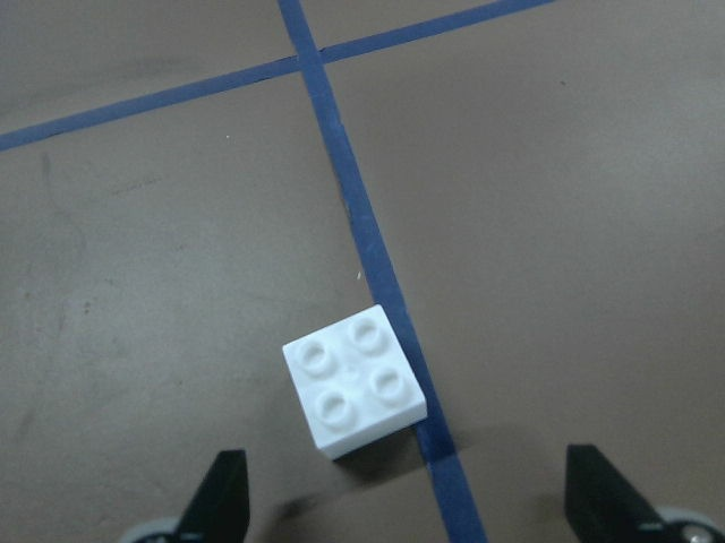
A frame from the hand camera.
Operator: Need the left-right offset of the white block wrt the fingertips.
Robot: left 1.4 centimeters
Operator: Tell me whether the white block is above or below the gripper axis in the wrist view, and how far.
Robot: up 2.8 centimeters
